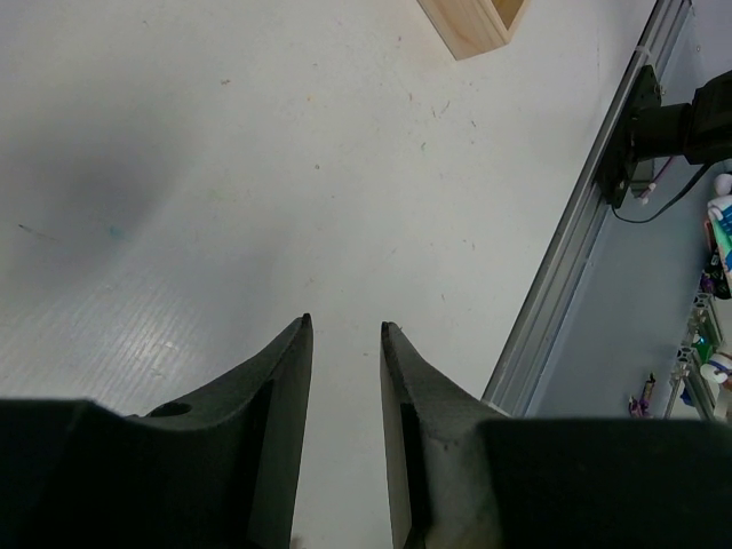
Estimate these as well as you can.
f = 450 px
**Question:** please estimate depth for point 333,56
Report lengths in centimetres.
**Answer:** 29.6 centimetres

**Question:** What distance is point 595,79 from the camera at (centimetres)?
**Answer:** 52.6 centimetres

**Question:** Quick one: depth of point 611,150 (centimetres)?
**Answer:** 54.6 centimetres

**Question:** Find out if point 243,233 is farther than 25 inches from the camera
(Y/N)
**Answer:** N

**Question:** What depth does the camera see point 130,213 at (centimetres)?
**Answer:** 22.9 centimetres

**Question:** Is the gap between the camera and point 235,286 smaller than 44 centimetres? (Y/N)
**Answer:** Y

